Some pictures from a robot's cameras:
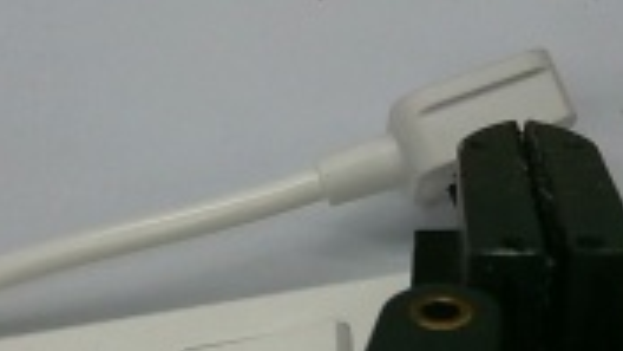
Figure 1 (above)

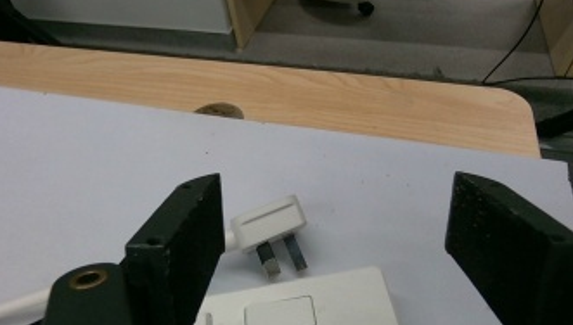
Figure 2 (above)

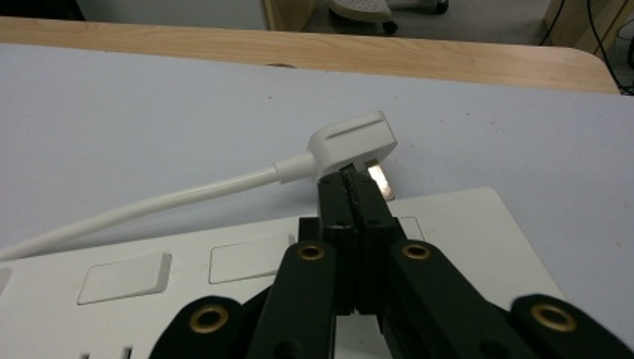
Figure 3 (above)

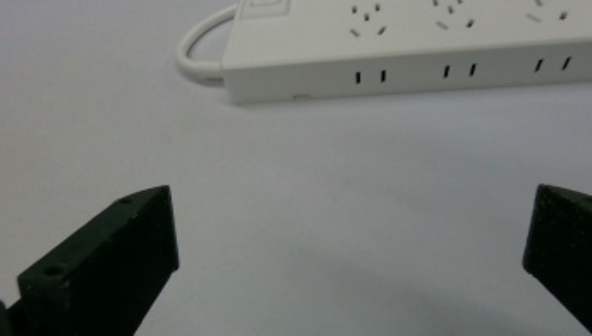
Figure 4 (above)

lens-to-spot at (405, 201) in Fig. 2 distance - 0.22 m.
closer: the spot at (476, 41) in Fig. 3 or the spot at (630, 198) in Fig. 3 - The spot at (630, 198) in Fig. 3.
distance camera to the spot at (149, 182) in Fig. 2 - 0.25 m.
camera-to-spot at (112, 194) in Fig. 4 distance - 0.18 m.
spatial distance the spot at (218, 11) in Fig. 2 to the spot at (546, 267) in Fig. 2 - 1.51 m.
